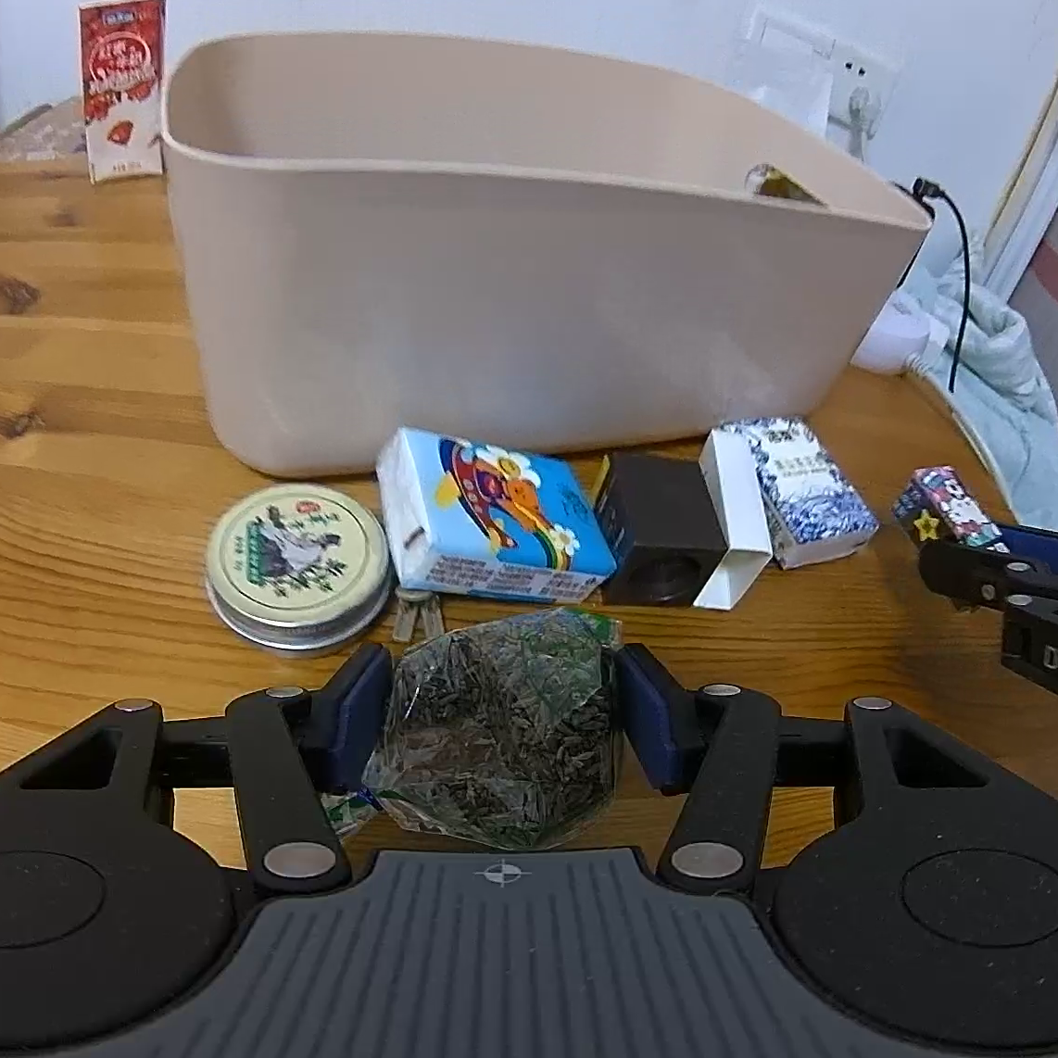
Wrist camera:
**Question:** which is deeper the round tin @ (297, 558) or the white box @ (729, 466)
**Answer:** I'd go with the white box.

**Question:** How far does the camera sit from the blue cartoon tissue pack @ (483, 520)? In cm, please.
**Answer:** Approximately 19.1 cm.

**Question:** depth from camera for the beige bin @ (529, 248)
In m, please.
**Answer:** I'd estimate 0.172 m.

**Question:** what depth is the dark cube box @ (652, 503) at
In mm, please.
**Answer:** Depth: 215 mm.

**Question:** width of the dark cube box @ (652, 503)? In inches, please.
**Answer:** 1.5 in, roughly.

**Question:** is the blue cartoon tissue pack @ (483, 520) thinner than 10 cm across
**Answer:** Yes

